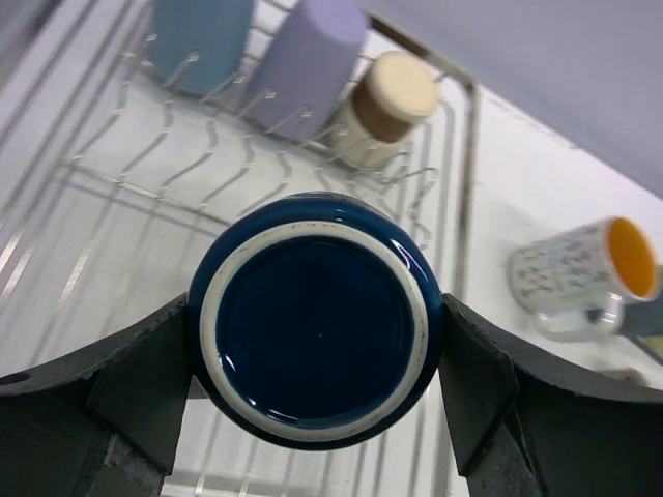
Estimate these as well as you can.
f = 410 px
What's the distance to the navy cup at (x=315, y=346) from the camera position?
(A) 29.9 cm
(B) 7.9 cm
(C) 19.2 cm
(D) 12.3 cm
(D)

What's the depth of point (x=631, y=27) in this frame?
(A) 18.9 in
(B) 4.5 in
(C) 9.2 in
(A)

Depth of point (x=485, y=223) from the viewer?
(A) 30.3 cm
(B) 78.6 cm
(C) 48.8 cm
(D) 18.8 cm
(C)

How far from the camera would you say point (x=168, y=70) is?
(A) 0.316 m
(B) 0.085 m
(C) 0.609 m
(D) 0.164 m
(A)

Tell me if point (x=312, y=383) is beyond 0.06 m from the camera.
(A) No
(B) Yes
(B)

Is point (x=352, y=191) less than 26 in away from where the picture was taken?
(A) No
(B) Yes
(B)

